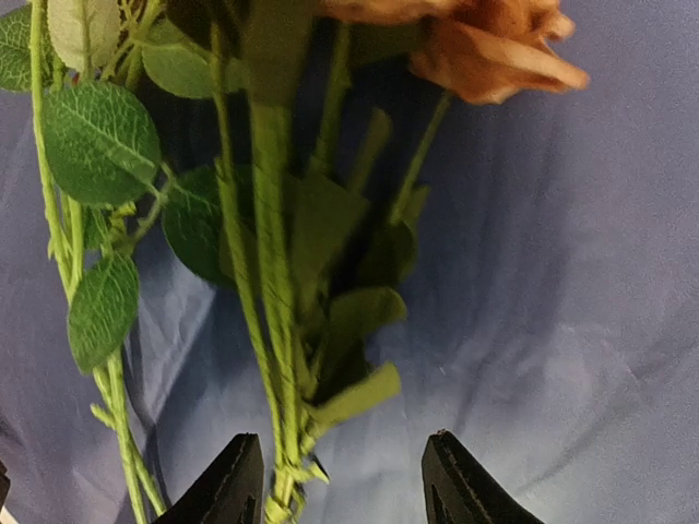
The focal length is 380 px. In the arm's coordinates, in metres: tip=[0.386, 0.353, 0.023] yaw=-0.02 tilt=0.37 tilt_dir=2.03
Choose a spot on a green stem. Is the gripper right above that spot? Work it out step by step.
Green stem: pixel (286, 358)
Spot straight below the gripper: (358, 418)
Error right in the picture ≈ -0.017 m
Error up in the picture ≈ 0.025 m
Picture right, in the arm's axes = (cos(yaw), sin(yaw)) = (cos(-0.02), sin(-0.02)) = (1.000, -0.020)
Picture up, in the arm's axes = (-sin(yaw), cos(yaw)) = (0.020, 1.000)
Move = error right · picture right + error up · picture up = -0.017 · (1.000, -0.020) + 0.025 · (0.020, 1.000) = (-0.017, 0.025) m
Target = tip + move = (0.386, 0.353) + (-0.017, 0.025) = (0.369, 0.378) m
Distance to move = √((-0.017)² + 0.025²) = 0.030 m
Lined up (within 0.02 m)? 0.030 ≥ 0.02, so no
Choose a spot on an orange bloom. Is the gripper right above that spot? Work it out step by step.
Orange bloom: pixel (492, 49)
Spot straight below the gripper: (358, 418)
Error right in the picture ≈ 0.032 m
Error up in the picture ≈ 0.099 m
Picture right, in the arm's axes = (cos(yaw), sin(yaw)) = (cos(-0.02), sin(-0.02)) = (1.000, -0.020)
Picture up, in the arm's axes = (-sin(yaw), cos(yaw)) = (0.020, 1.000)
Move = error right · picture right + error up · picture up = 0.032 · (1.000, -0.020) + 0.099 · (0.020, 1.000) = (0.034, 0.098) m
Target = tip + move = (0.386, 0.353) + (0.034, 0.098) = (0.420, 0.451) m
Distance to move = √(0.034² + 0.098²) = 0.104 m
Lined up (within 0.02 m)? 0.104 ≥ 0.02, so no
